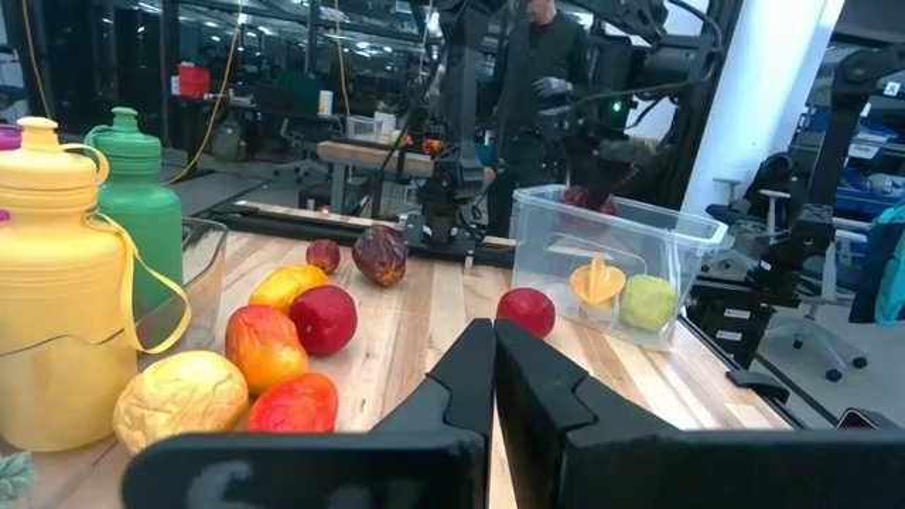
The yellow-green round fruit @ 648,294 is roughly 6.3 cm across.
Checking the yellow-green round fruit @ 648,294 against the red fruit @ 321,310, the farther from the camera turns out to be the yellow-green round fruit.
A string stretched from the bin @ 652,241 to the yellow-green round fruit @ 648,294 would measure 6.9 cm.
